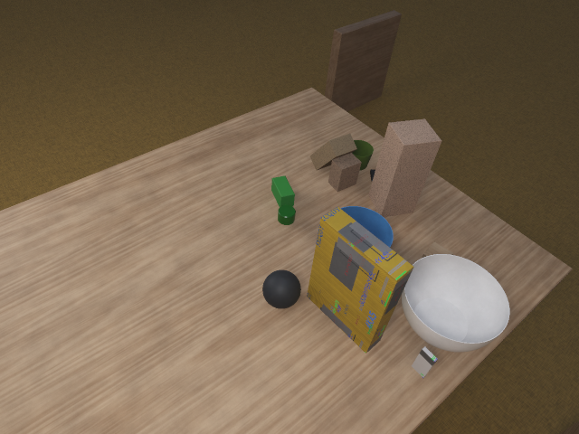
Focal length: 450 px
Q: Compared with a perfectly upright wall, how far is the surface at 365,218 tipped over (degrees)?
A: 2
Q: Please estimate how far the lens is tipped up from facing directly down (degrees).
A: 43
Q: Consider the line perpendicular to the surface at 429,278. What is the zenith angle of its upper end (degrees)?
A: 59
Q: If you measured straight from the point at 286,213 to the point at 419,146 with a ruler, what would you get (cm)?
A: 29
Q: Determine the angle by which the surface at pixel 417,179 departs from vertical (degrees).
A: 0
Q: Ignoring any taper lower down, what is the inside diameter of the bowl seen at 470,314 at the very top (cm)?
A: 17
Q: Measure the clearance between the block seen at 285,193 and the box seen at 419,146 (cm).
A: 17
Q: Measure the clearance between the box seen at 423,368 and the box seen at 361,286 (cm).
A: 6
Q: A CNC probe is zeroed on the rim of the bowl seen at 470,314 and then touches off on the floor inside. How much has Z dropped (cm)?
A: 8
